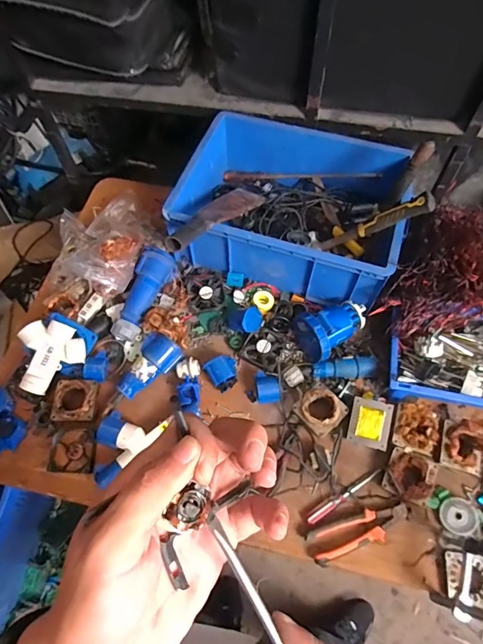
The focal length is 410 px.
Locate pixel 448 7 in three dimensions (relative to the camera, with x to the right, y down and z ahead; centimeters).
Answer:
(39.9, -60.5, 79.3)

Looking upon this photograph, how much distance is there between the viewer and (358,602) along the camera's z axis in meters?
1.214

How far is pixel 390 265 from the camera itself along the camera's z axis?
0.787 metres

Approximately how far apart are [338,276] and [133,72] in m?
0.656

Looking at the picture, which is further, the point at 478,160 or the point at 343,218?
the point at 478,160

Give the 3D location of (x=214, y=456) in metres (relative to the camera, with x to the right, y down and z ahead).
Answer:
(-0.014, 0.067, 0.205)

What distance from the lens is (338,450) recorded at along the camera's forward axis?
2.614ft

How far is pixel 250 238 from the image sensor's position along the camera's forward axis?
81.5cm

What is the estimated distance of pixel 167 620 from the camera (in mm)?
200

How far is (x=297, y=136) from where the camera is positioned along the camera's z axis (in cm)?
103.0

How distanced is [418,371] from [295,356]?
24.8cm

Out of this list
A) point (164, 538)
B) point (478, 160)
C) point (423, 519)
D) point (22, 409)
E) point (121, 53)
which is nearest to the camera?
point (164, 538)

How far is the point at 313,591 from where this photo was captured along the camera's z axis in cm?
133.1

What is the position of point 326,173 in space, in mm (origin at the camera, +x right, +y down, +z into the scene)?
(216, -377, 1046)

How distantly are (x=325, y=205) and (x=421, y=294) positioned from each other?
1.114ft

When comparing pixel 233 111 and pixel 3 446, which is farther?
pixel 233 111

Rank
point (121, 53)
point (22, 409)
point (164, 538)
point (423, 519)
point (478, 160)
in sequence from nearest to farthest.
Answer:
point (164, 538), point (423, 519), point (22, 409), point (121, 53), point (478, 160)

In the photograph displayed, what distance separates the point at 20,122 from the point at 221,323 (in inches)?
47.62

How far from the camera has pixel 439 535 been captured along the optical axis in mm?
741

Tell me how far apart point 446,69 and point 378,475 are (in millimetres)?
859

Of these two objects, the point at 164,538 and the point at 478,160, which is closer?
the point at 164,538

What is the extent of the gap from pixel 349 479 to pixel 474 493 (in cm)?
23.9

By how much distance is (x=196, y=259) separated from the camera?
3.228 ft
